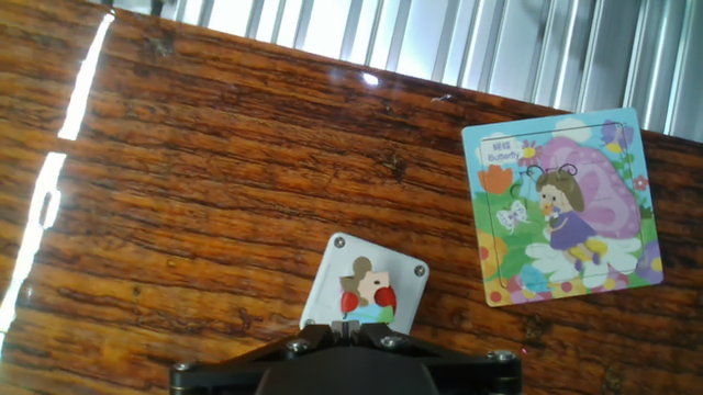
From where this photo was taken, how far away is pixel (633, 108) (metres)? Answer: Looks like 0.423 m.
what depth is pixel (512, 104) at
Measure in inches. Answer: Approximately 16.4 in.
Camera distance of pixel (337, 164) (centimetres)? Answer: Around 40.6 cm.
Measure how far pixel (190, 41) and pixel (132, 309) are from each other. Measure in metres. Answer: roughly 0.220 m
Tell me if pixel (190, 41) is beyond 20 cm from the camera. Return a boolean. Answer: true
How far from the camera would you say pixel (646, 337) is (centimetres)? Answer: Its depth is about 40.9 cm.
